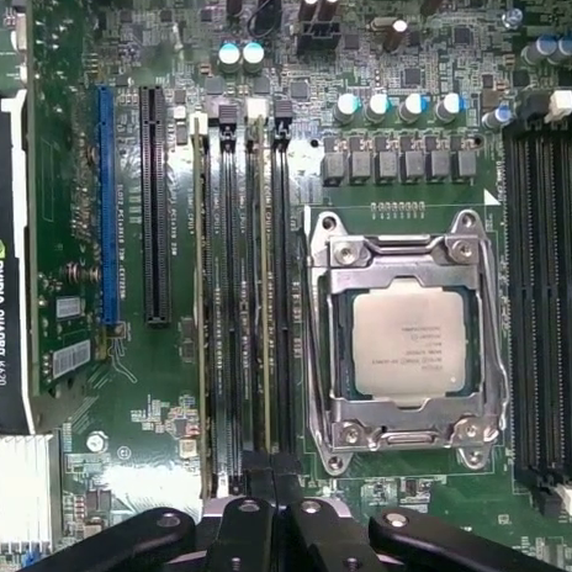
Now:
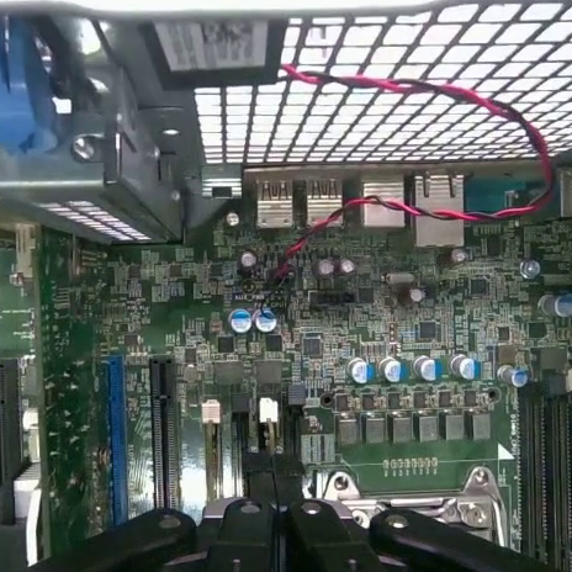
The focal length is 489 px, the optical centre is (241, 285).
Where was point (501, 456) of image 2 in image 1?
[487, 202]
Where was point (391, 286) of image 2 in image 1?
[376, 32]
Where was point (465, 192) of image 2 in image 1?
out of view
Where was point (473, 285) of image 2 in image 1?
[457, 34]
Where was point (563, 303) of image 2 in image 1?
[545, 42]
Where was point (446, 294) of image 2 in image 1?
[430, 42]
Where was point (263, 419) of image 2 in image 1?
[250, 124]
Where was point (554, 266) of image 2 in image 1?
[536, 18]
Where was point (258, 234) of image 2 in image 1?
out of view
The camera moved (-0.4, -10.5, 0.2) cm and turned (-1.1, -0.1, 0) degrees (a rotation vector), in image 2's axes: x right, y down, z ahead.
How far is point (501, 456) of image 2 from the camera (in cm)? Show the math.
In image 1: (487, 202)
Lens distortion: small
With the camera's turn undone = (487, 202) rotated by (1.1, 0.1, 0) degrees = (489, 192)
Parallax in y = 192 - 456 = -264 px
Pixels from centre = 192 - 285 = -93 px
Depth = (focal length * move down - pixels from centre * move ahead) / parallax = (489 * (-10.5) - (-93) * 0.2) / (-264) = (-5134.5 - (-18.6)) / (-264) = -5115.9 / (-264) = 19.4 cm
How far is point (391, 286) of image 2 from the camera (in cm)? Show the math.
In image 1: (376, 32)
Lens distortion: small
With the camera's turn undone = (376, 32) rotated by (1.1, 0.1, 0) degrees = (378, 20)
Parallax in y = 20 - 286 = -266 px
Pixels from centre = 20 - 285 = -265 px
Depth = (focal length * move down - pixels from centre * move ahead) / parallax = (489 * (-10.5) - (-265) * 0.2) / (-266) = (-5134.5 - (-53)) / (-266) = -5081.5 / (-266) = 19.1 cm
